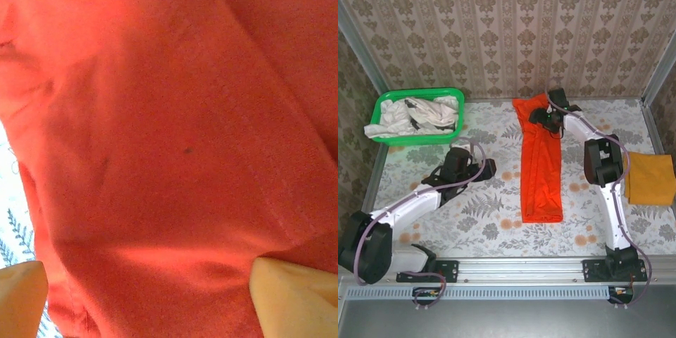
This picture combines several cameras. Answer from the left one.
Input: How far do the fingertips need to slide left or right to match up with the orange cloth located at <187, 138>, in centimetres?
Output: right by 1.4 centimetres
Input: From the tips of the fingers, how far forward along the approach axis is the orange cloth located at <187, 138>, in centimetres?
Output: 2.4 centimetres
